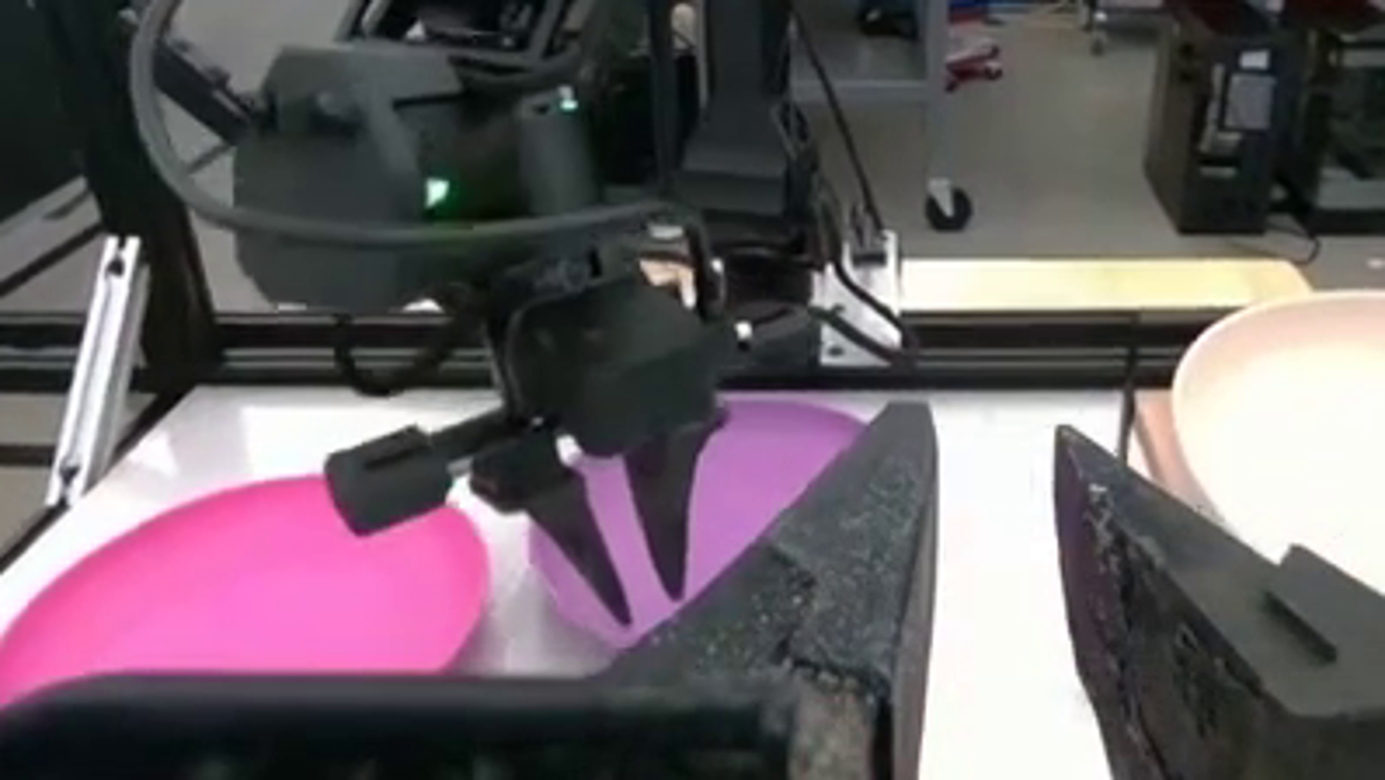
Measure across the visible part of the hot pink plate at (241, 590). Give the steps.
Physical size ≈ 18.9 cm
Edge pixels: (29, 607), (490, 562)
Size in the image = sqrt((490 - 29)^2 + (607 - 562)^2) = 463 px
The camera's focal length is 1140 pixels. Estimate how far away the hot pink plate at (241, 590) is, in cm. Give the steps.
Distance from the camera = focal length * physical size / size in the image = 1140 * 18.9 / 463 = 46.5 cm
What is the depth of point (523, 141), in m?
0.36
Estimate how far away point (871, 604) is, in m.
0.07
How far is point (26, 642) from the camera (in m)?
0.46
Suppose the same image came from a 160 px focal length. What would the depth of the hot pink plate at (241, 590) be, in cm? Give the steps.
Distance from the camera = focal length * physical size / size in the image = 160 * 18.9 / 463 = 6.5 cm
